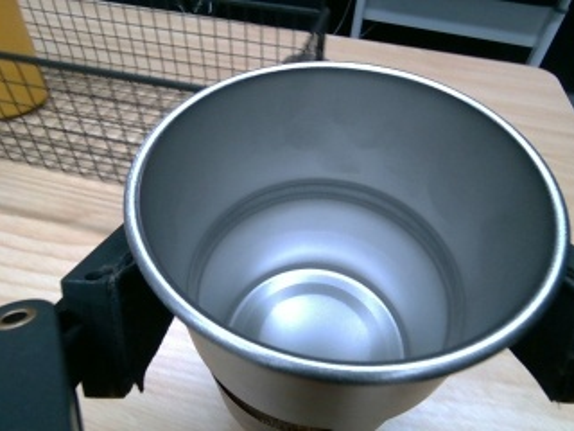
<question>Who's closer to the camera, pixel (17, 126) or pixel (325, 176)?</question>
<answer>Going with pixel (325, 176).</answer>
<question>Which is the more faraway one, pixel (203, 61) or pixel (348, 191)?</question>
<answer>Pixel (203, 61) lies farther out.</answer>
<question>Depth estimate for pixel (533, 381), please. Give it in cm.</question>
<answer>Close to 17.0cm.</answer>
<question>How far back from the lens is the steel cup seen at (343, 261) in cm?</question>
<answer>The depth is 12.4cm.</answer>
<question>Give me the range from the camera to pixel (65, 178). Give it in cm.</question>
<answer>It's about 25.0cm away.</answer>
